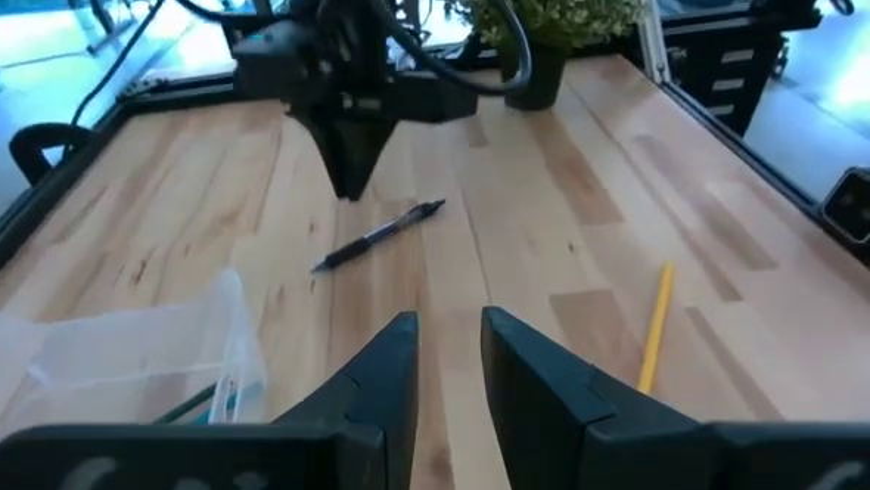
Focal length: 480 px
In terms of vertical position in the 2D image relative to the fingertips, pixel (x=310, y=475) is further down.
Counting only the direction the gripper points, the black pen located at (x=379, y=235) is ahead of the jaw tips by 31 cm.
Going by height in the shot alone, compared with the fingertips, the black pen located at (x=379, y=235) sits higher.
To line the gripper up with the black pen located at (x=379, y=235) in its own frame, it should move 3 cm to the left and 8 cm down.
